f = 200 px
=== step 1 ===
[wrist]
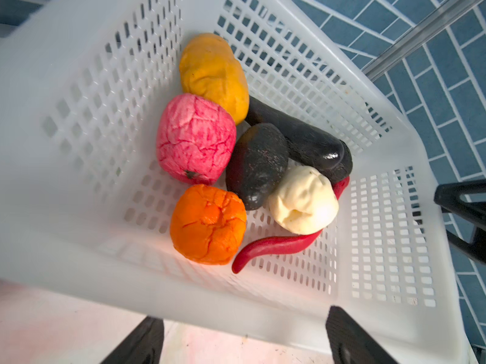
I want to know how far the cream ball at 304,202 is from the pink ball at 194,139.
10.8 centimetres
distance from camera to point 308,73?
24.9 centimetres
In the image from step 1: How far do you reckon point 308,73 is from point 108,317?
29.3 centimetres
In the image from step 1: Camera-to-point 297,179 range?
19.1 centimetres
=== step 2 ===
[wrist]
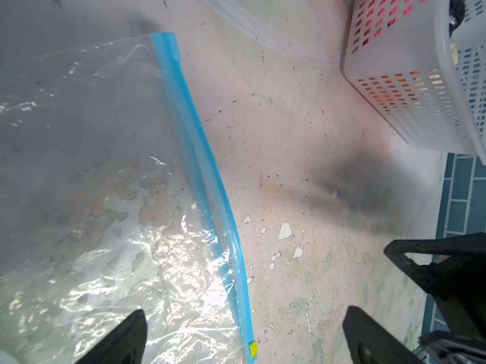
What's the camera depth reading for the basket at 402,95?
25.4 centimetres
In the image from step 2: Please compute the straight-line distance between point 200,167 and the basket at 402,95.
26.0 centimetres
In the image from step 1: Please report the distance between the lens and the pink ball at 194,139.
14.5 centimetres
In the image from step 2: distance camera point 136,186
13.9 centimetres
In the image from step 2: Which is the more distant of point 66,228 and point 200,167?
Point 200,167
